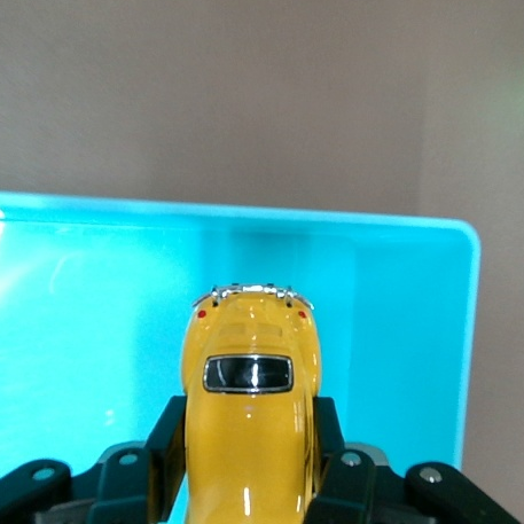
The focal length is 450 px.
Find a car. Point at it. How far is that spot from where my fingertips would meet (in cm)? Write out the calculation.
Where the fingertips would meet: pixel (250, 421), depth ≈ 16.4 cm
Car: pixel (250, 360), depth ≈ 12.9 cm
Forward = object depth − fingertip depth = 12.9 − 16.4 = -3.5 cm
Right of the fingertips ≈ 0.2 cm
Down from the fingertips ≈ -3.1 cm
Distance = √(forward² + right² + down²) = √((-3.5)² + 0.2² + (-3.1)²) = 4.7 cm
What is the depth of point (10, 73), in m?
0.226
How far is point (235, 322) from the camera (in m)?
0.141
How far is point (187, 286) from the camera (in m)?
0.258
